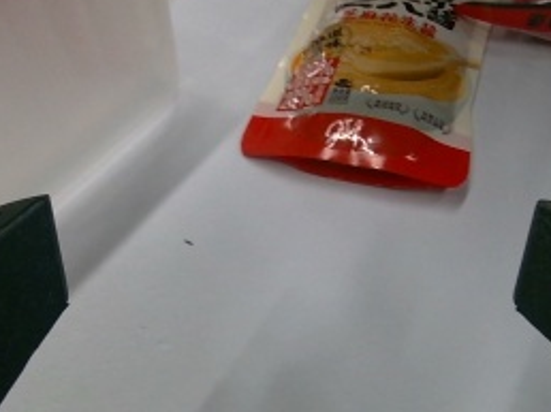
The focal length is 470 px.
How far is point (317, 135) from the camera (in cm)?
18.7
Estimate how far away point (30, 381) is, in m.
0.154
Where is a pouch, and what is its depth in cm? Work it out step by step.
Pixel: (376, 69)
Endpoints: (286, 54), (476, 86)
Span in pixels = sqrt((476 - 286)^2 + (86 - 54)^2) = 193 px
True span ≈ 8.9 cm
Distance = focal length * true span / span in pixels = 470 * 8.9 / 193 = 21.7 cm
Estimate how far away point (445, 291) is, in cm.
15.8
